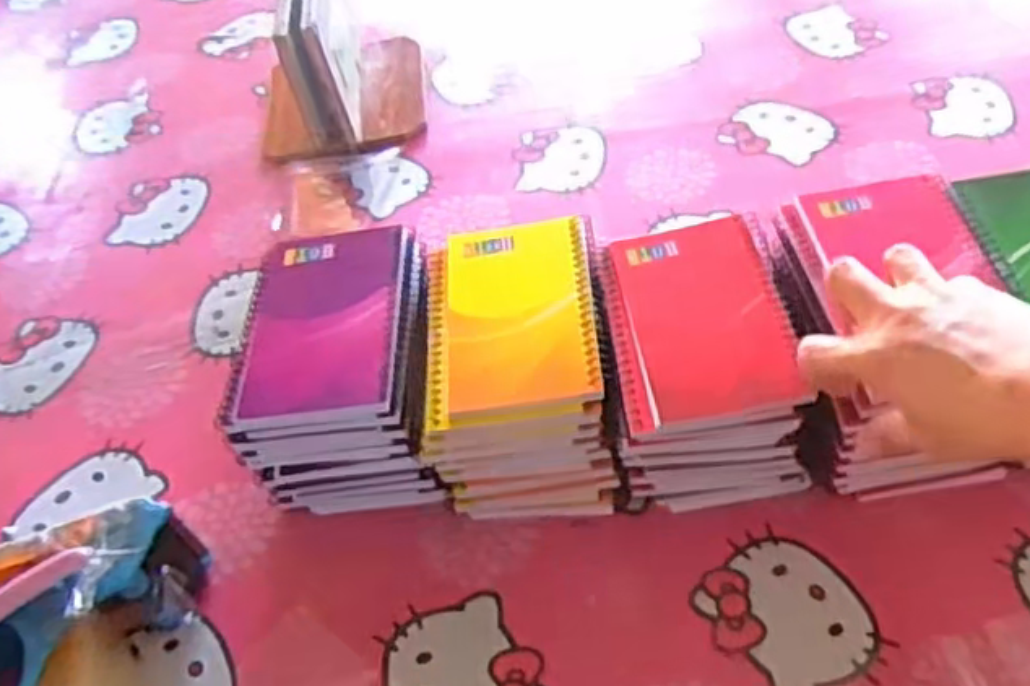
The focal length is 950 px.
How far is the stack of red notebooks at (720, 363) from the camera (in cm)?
54.1
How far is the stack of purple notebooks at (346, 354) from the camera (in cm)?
56.5
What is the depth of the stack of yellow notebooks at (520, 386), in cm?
55.3
